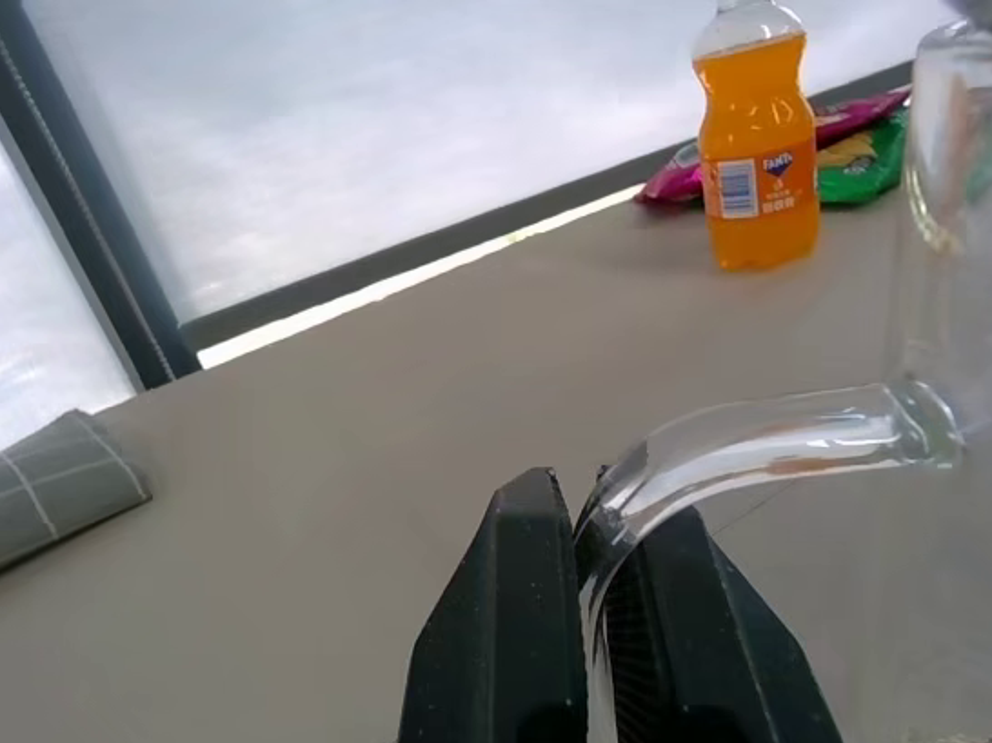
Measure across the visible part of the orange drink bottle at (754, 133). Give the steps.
Physical size ≈ 5.8 cm
Edges: (700, 137), (813, 129)
Size in pixels = √((813 − 700)² + (137 − 129)²) = 113 px
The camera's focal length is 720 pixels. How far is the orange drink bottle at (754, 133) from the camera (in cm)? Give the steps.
Distance = focal length × physical size / size in pixels = 720 × 5.8 / 113 = 37.0 cm
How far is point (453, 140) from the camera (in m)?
0.707
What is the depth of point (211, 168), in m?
0.619
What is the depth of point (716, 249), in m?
0.422
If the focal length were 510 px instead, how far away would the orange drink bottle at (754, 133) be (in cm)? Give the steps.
Distance = focal length × physical size / size in pixels = 510 × 5.8 / 113 = 26.2 cm
